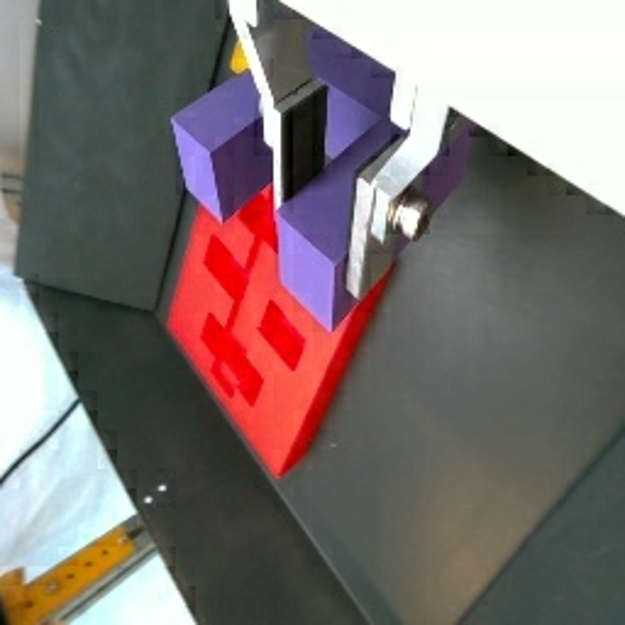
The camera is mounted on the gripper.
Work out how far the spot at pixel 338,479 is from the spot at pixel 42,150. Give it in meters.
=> 0.514 meters
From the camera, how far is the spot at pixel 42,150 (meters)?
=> 0.518 meters
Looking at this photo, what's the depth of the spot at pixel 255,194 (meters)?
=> 0.200 meters
